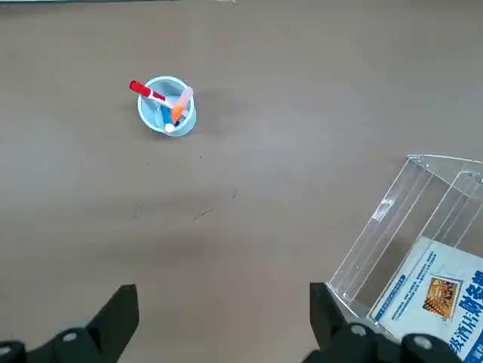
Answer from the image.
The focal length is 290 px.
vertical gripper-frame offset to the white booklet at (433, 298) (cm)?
15.3 centimeters down
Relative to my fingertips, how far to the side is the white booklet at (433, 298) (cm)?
29.9 centimeters to the right
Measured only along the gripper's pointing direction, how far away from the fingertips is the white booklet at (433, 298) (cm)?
27.1 centimeters
